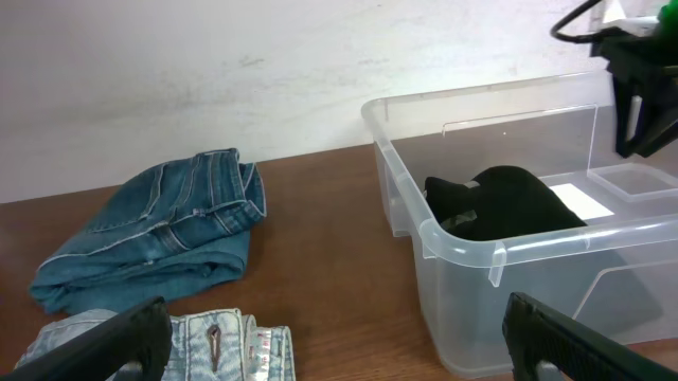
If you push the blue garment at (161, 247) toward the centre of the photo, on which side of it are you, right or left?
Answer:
left
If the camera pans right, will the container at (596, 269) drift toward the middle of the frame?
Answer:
yes
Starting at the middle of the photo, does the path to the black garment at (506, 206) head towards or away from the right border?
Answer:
towards
